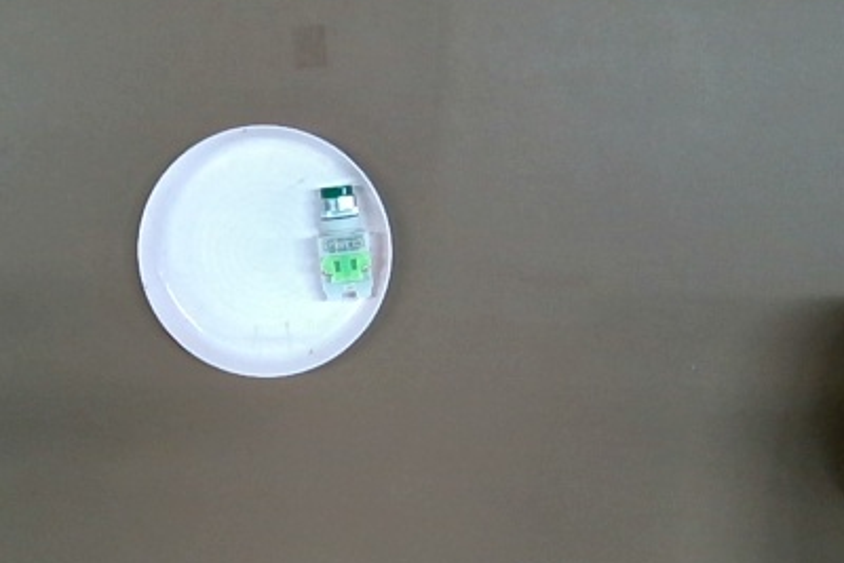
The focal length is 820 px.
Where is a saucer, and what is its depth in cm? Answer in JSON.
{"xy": [226, 262], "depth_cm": 60.8}
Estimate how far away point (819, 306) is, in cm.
61.4
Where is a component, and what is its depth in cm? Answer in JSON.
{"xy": [338, 241], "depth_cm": 58.3}
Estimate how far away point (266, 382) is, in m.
0.623
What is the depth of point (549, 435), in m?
0.629
